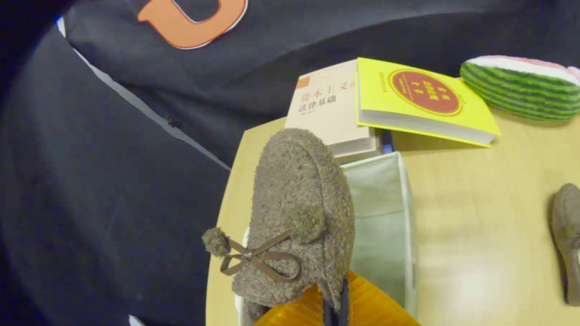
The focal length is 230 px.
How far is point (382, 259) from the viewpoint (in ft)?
1.036

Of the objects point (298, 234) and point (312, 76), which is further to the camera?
point (312, 76)

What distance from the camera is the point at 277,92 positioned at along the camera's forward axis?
2.258 feet

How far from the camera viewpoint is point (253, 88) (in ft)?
2.242

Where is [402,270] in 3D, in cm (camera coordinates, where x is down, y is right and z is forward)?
(18.4, 16.5, 28.7)

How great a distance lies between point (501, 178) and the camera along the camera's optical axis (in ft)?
0.915

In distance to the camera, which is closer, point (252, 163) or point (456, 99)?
point (456, 99)

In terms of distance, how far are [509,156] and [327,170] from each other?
1.309ft

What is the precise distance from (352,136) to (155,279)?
813 millimetres

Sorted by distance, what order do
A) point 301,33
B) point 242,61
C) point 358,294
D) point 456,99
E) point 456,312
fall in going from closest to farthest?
point 358,294, point 456,312, point 456,99, point 301,33, point 242,61

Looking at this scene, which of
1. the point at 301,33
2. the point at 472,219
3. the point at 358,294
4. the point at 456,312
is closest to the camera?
the point at 358,294

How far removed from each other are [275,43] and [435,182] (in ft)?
1.795

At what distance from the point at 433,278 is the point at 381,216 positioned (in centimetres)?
15.0

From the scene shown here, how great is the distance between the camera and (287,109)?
2.418 ft

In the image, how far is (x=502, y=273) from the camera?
0.198m

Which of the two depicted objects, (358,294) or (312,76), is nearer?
(358,294)

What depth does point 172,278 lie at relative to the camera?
67.1cm

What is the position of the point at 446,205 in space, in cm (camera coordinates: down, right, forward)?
(7.5, 25.6, 31.8)

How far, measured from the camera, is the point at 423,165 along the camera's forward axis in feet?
1.246

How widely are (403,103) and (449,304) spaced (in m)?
0.369

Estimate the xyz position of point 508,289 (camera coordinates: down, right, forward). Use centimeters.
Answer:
(20.9, 31.2, 17.5)

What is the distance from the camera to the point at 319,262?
0.111 m

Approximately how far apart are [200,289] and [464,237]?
900 millimetres
